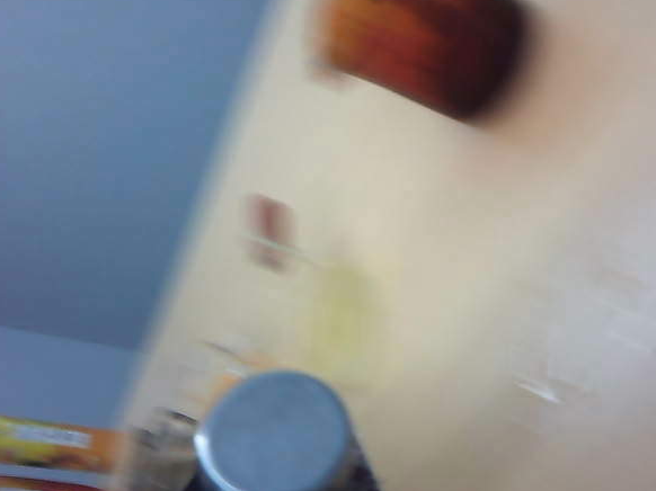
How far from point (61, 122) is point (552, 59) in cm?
174.7

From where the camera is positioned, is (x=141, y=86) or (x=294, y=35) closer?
(x=294, y=35)

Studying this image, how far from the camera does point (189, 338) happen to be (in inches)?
22.16

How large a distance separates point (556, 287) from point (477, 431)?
0.171ft

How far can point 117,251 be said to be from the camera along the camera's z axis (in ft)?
6.71

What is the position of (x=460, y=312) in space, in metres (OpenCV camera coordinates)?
(0.047, 0.024, 0.181)

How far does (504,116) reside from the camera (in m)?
0.18

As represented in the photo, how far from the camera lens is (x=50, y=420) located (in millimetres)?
2058

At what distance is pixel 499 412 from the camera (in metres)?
0.15

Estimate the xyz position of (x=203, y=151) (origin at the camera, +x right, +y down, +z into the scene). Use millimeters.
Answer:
(-429, -324, 1775)

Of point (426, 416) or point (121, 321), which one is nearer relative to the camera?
point (426, 416)

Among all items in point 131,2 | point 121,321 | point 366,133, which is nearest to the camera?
point 366,133

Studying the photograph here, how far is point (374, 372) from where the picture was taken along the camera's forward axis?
0.22 m

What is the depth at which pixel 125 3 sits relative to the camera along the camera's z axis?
4.622 ft

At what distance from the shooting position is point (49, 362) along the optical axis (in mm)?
2239

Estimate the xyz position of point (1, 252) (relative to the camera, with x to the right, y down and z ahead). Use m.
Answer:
(-1.229, 0.027, 1.965)

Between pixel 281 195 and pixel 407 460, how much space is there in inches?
9.94

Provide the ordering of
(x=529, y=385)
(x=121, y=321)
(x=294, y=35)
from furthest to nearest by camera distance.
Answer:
(x=121, y=321) > (x=294, y=35) > (x=529, y=385)

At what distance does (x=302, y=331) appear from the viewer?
30.0 cm

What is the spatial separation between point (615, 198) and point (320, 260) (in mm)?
186

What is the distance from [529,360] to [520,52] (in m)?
0.10

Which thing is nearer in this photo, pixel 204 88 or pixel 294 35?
pixel 294 35

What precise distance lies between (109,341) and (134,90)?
129.3cm
